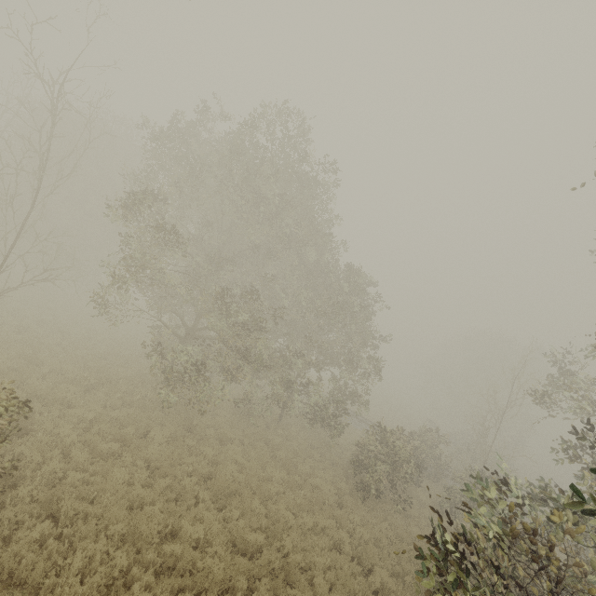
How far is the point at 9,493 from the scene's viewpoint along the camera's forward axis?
750 cm

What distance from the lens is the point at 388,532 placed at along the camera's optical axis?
12406 millimetres

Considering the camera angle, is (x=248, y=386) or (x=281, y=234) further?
(x=248, y=386)

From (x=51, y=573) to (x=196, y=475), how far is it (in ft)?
15.4

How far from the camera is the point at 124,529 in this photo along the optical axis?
7.79 metres

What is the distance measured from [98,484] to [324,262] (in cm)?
1317

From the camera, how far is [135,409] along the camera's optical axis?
13.4 metres

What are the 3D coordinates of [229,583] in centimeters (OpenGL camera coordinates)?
(-168, -700, -731)

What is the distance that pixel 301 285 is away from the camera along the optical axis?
1753 centimetres

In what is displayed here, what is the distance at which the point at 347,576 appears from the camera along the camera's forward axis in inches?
354

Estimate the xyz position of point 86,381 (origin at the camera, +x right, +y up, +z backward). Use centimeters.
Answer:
(-950, -374, -1337)

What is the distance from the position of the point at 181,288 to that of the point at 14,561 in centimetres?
966

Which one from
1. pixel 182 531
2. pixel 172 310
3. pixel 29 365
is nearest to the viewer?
pixel 182 531

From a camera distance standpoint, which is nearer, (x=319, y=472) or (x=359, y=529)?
(x=359, y=529)

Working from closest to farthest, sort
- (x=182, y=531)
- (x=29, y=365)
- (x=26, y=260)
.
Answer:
1. (x=182, y=531)
2. (x=29, y=365)
3. (x=26, y=260)

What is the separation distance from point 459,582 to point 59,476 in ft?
34.1

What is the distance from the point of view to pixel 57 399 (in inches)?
455

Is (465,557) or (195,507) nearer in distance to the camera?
(465,557)

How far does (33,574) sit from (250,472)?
7.16m

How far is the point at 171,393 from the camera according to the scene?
13.4 meters

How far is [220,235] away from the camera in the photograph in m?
16.4
